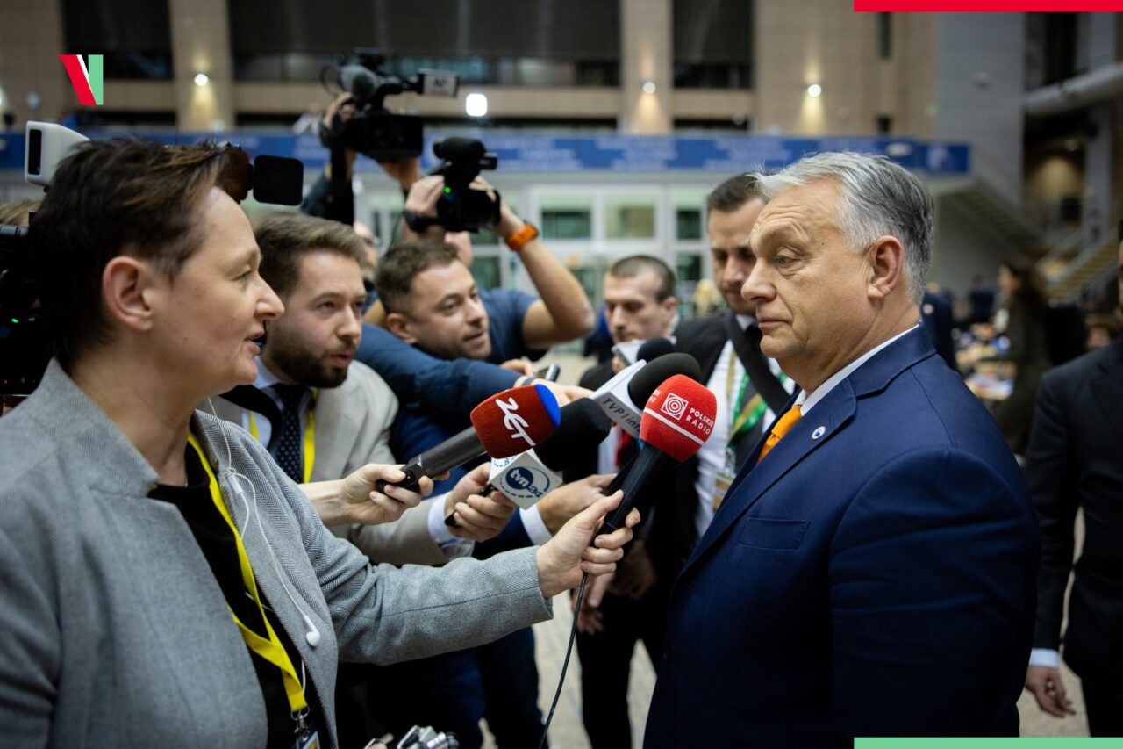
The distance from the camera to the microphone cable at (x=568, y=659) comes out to 5 ft.
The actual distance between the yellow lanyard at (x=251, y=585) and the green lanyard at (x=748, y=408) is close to 4 ft.
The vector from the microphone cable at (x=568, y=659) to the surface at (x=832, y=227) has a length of 2 ft.
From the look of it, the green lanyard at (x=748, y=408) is 7 ft from the camera.
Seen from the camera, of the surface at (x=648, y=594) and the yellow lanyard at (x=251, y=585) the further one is the surface at (x=648, y=594).
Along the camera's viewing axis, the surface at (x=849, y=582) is 4 ft out.
